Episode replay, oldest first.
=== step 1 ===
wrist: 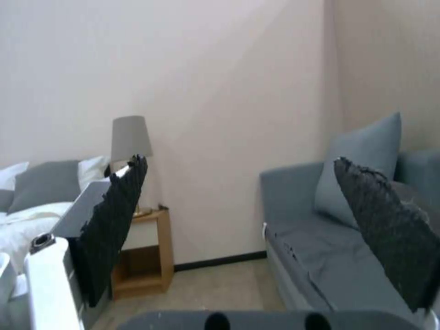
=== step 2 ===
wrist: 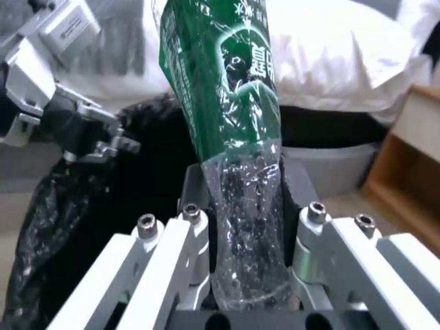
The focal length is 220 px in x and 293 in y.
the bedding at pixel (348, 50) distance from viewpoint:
79 cm
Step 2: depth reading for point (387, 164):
110 cm
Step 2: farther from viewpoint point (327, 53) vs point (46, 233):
Point (327, 53)
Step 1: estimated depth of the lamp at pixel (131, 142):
167 cm
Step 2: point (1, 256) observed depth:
56 cm
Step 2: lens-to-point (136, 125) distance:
27 cm
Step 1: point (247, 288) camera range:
154 cm
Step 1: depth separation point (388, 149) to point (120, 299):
50 cm
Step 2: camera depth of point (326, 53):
77 cm
